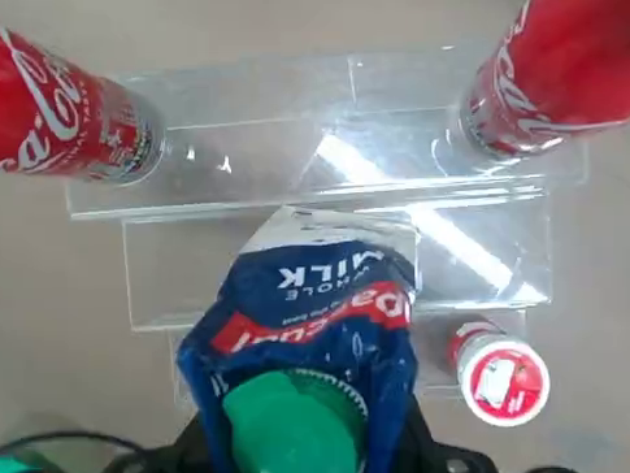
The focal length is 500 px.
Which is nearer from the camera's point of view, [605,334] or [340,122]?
[340,122]

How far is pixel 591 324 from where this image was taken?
40.4 centimetres

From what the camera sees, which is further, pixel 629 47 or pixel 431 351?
pixel 431 351

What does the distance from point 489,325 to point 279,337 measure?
0.30 m

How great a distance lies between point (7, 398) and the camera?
1.531 ft

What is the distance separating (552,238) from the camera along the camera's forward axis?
402 millimetres

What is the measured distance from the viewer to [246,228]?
42.9cm

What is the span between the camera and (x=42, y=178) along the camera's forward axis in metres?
0.45

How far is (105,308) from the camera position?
1.476ft

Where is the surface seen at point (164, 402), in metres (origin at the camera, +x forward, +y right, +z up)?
(0.450, -0.133, -0.147)

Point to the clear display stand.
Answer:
(356, 173)

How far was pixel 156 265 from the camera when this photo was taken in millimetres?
441

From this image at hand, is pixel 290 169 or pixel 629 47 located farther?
pixel 290 169

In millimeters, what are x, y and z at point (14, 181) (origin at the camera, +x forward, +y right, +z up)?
(451, -260, 48)

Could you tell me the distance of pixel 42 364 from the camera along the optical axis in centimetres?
46.1

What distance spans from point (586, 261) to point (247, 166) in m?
0.29

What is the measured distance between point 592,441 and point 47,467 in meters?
0.49

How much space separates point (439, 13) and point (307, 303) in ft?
1.19

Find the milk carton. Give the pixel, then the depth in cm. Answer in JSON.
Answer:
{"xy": [316, 330], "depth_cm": 10.4}
